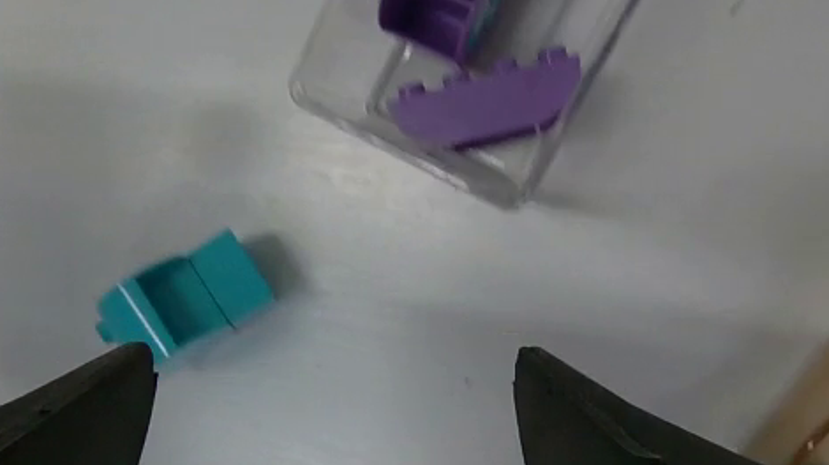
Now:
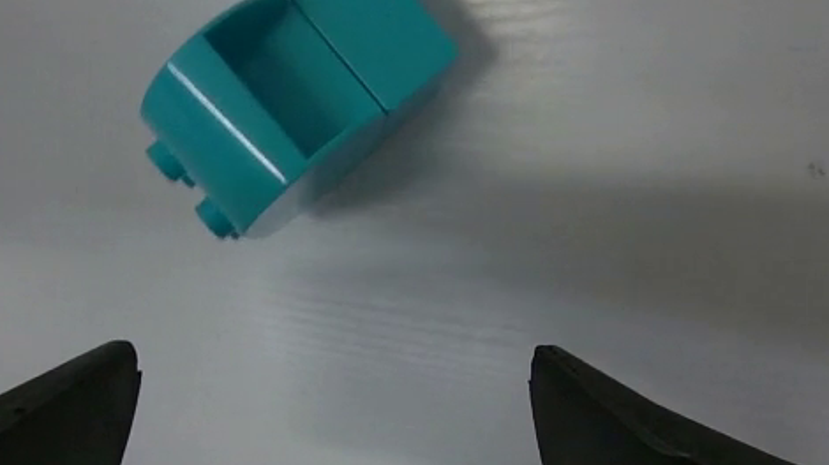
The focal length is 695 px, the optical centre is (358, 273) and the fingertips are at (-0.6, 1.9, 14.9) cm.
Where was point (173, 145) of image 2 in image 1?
[109, 324]
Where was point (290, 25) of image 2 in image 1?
[183, 272]
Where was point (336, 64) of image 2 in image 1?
[205, 294]
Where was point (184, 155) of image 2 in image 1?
[114, 330]
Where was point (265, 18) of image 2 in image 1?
[169, 266]
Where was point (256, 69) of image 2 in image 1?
[158, 292]
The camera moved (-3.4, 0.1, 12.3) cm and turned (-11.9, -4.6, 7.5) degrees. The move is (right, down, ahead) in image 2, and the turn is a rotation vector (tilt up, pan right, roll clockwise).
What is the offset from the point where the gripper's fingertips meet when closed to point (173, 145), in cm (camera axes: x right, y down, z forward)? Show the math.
Match in image 1: (109, 324)
Lens distortion: small
Without the rotation = (109, 324) rotated by (11.9, 4.6, -7.5) degrees = (169, 208)
Shift in y = 208 - 145 = 63 px
Pixels from centre = 208 - 273 = -65 px
Depth = (focal length * move down - pixels from centre * move ahead) / shift = (695 * 0.1 - (-65) * 12.3) / 63 = (69.5 - (-799.5)) / 63 = 869 / 63 = 13.8 cm
Right of the camera = (x - centre x) * depth / focal length = (173 - 358) * 13.8 / 695 = -3.7 cm
Down from the camera = (y - centre y) * depth / focal length = (145 - 273) * 13.8 / 695 = -2.5 cm
From the fingertips = (right, down, depth) - fingertips = (-3.7, -2.5, 13.8) - (-0.6, 1.9, 14.9) = (-3.1, -4.4, -1.1) cm
Between the fingers? no
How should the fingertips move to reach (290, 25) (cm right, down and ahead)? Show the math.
Match in image 1: (183, 272)
Lens distortion: small
Without the rotation = (183, 272) rotated by (11.9, 4.6, -7.5) degrees = (231, 147)
Shift in y = 147 - 25 = 122 px
Pixels from centre = 147 - 273 = -126 px
Depth = (focal length * move down - pixels from centre * move ahead) / shift = (695 * 0.1 - (-126) * 12.3) / 122 = (69.5 - (-1549.8)) / 122 = 1619.3 / 122 = 13.3 cm
Right of the camera = (x - centre x) * depth / focal length = (290 - 358) * 13.3 / 695 = -1.3 cm
Down from the camera = (y - centre y) * depth / focal length = (25 - 273) * 13.3 / 695 = -4.7 cm
From the fingertips = (right, down, depth) - fingertips = (-1.3, -4.7, 13.3) - (-0.6, 1.9, 14.9) = (-0.7, -6.6, -1.6) cm
Between the fingers? no
